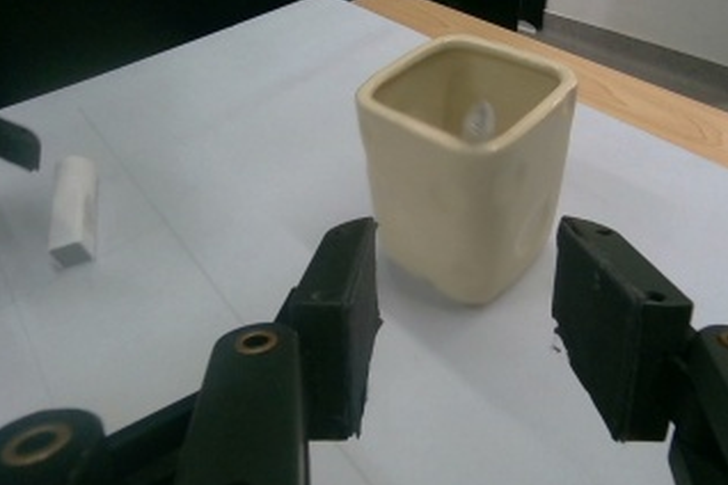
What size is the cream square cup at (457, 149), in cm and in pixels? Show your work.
Actual span ~ 12.7 cm
Endpoints: (433, 285), (477, 40)
Span in the image = sqrt((477 - 433)**2 + (285 - 40)**2) = 249 px
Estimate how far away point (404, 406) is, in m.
0.231
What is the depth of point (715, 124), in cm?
40.2
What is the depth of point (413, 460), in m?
0.214
